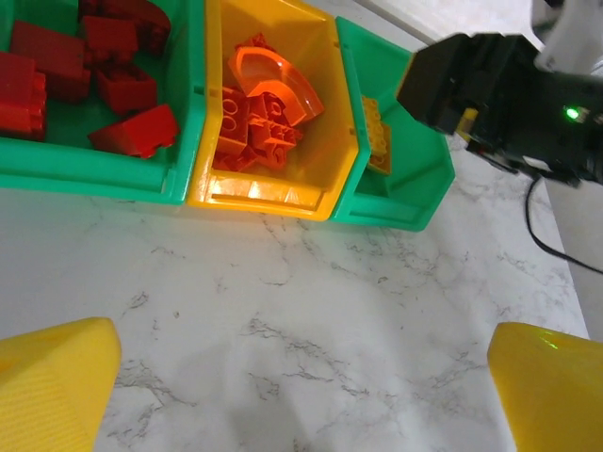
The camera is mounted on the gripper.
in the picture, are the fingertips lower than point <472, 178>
yes
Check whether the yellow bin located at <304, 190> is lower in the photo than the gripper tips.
no
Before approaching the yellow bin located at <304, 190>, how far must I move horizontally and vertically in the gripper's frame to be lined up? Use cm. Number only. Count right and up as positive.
-0.1, -4.8
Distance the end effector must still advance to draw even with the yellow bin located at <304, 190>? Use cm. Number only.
19.8
